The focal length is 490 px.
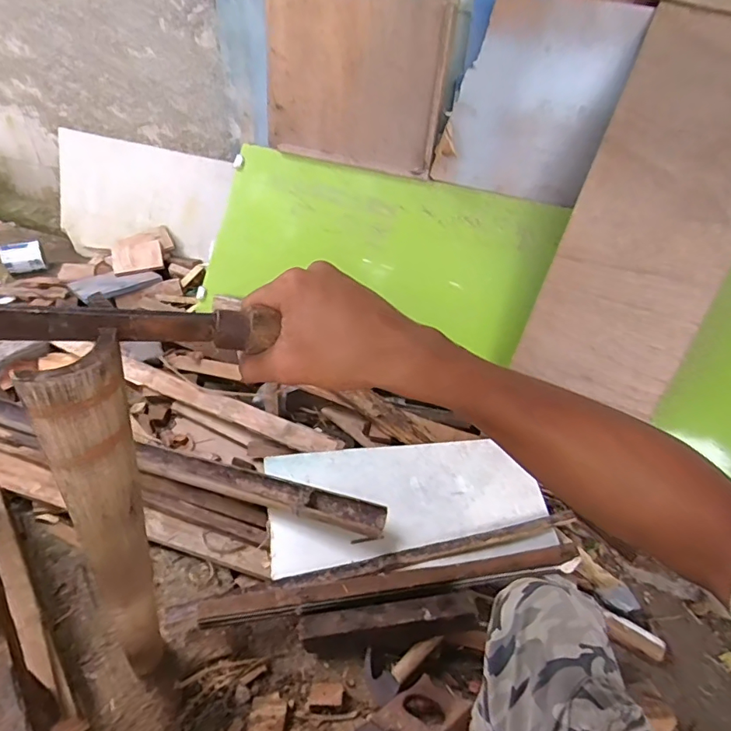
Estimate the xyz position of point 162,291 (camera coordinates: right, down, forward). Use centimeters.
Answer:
(-67.1, -24.6, 161.3)

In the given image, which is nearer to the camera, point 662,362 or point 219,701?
point 219,701

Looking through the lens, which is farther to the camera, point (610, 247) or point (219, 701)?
point (610, 247)

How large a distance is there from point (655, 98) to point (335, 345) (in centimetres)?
97.2

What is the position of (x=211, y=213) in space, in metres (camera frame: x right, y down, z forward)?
(-0.530, -0.525, 1.680)

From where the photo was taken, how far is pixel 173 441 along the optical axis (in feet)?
4.200

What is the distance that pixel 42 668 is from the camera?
31.73 inches

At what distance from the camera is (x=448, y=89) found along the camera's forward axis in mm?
1200

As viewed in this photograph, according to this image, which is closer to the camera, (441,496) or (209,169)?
(441,496)

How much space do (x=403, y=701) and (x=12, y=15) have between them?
2.288m

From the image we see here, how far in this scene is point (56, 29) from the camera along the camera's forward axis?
5.208 feet

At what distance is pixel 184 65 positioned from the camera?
150.5 cm

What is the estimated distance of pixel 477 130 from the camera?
45.85 inches

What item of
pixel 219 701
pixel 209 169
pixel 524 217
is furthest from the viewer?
pixel 209 169

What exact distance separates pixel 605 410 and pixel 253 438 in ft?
3.323

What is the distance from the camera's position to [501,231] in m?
1.252

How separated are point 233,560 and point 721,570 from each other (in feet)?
3.036

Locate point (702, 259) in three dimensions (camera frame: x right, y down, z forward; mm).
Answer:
(713, -225, 1030)

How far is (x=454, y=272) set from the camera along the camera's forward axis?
4.375 feet

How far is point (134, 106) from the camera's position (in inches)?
65.28

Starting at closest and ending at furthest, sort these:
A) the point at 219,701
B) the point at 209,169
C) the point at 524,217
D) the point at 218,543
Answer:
the point at 219,701 < the point at 218,543 < the point at 524,217 < the point at 209,169

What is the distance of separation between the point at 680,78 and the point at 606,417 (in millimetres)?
878

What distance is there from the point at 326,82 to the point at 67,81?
105.1 centimetres
